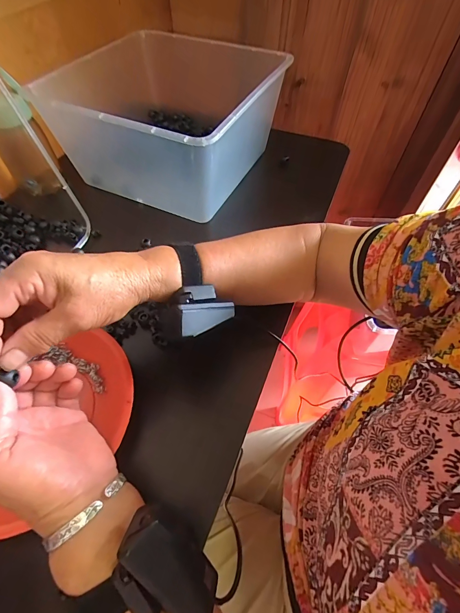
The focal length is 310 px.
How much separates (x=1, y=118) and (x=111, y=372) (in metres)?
0.38

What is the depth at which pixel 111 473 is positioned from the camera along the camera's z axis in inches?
9.03

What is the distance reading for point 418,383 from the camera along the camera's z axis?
0.22 meters

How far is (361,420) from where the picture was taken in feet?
0.81

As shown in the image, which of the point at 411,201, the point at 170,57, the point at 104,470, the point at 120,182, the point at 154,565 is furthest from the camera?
the point at 411,201

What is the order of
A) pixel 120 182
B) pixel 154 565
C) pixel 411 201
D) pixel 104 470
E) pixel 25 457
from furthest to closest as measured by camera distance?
pixel 411 201, pixel 120 182, pixel 104 470, pixel 25 457, pixel 154 565

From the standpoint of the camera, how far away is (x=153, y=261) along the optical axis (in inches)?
10.32

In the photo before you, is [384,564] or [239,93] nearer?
[384,564]

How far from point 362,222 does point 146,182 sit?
0.48 metres

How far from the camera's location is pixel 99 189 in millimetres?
520

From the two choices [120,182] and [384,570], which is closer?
[384,570]

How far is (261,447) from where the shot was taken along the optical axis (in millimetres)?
478

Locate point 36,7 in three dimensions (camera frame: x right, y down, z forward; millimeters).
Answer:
(-282, -436, 449)

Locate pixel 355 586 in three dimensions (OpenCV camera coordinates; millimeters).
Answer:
(78, 176, 193)

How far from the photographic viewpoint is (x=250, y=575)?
0.33 metres

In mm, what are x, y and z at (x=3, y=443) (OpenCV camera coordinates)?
(-145, 87, 197)

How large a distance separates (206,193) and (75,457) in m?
0.34

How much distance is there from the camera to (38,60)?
48.7 centimetres

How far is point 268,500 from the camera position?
0.44m

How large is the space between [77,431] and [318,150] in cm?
62.7

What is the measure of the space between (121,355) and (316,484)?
240 mm

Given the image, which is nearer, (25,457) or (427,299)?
(25,457)

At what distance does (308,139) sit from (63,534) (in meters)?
0.68
